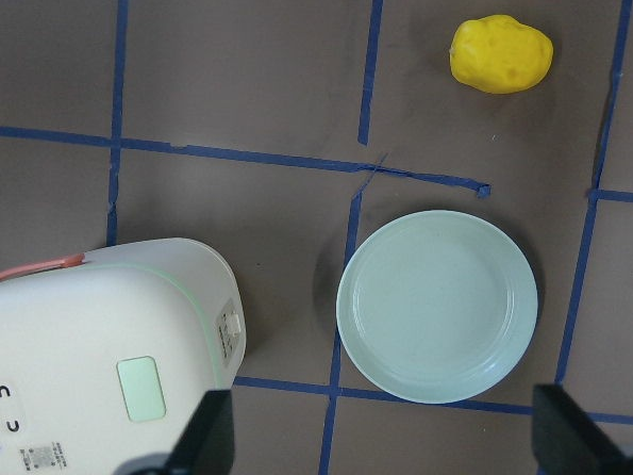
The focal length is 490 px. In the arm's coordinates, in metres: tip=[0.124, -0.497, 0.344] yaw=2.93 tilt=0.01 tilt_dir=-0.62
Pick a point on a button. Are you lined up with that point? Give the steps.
Button: at (138, 374)
Spot straight below the gripper: (360, 250)
Gap right in the picture ≈ -0.153 m
Gap up in the picture ≈ -0.057 m
Picture right, in the arm's axes = (cos(yaw), sin(yaw)) = (cos(2.93), sin(2.93)) = (-0.978, 0.210)
Picture up, in the arm's axes = (-sin(yaw), cos(yaw)) = (-0.210, -0.978)
Move = gap right × picture right + gap up × picture up = -0.153 × (-0.978, 0.210) + (-0.057) × (-0.210, -0.978) = (0.162, 0.024) m
Goal = tip + move = (0.124, -0.497) + (0.162, 0.024) = (0.286, -0.473) m
Distance to move = √(0.162² + 0.024²) = 0.164 m
Lined up (within 0.02 m)? 0.164 ≥ 0.02, so no
